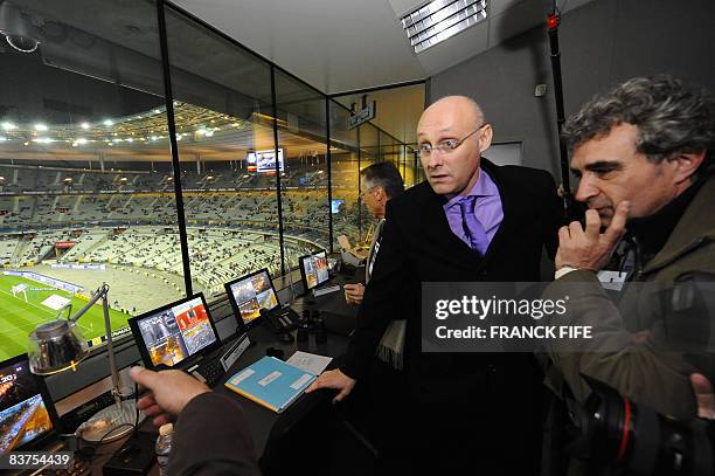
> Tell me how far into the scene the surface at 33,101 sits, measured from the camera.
Roughly 105.4 cm.
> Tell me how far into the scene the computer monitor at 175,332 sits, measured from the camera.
Roughly 119.1 cm.
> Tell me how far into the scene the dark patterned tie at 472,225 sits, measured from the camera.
Roughly 87.8 cm.
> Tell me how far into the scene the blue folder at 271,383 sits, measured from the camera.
Roughly 111.1 cm.
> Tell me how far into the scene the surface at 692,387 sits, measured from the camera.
Roughly 50.9 cm.
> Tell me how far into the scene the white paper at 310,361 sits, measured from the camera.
Roughly 126.3 cm.
